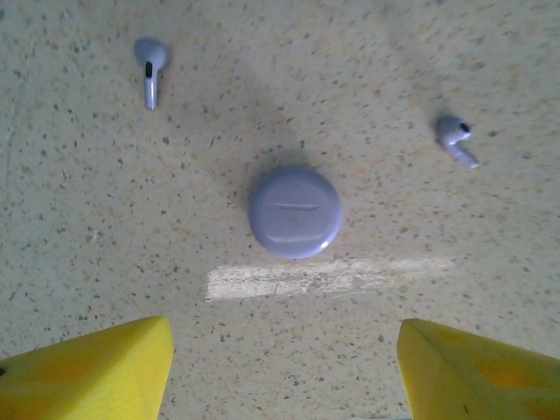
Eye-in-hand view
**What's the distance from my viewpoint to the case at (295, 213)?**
17.2 cm.

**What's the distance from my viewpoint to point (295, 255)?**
18.1 cm.

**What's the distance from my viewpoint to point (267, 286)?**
20.5 cm.

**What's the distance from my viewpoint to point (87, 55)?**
17.1 cm.

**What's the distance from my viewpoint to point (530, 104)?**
18.1 cm.

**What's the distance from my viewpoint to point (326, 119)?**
18.1 cm.

